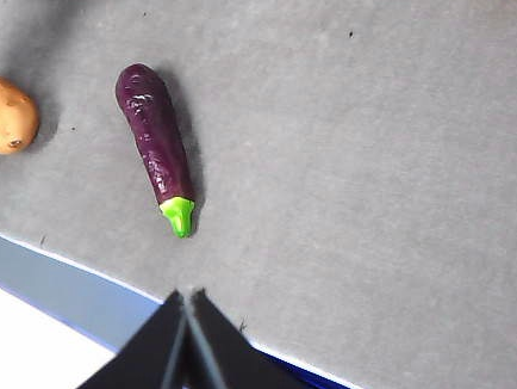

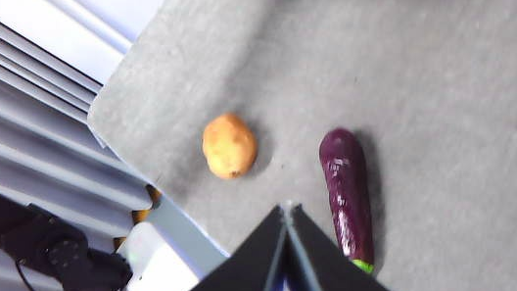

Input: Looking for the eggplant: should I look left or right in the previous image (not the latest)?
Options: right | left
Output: left
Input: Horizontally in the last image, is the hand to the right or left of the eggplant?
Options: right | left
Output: left
